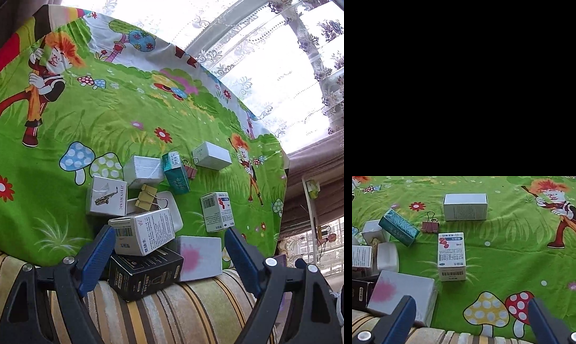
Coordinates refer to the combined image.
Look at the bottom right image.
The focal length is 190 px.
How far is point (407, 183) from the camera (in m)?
0.478
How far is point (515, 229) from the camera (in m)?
0.363
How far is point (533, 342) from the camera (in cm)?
23.1
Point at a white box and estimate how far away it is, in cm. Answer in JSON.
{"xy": [465, 207], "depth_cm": 35.2}
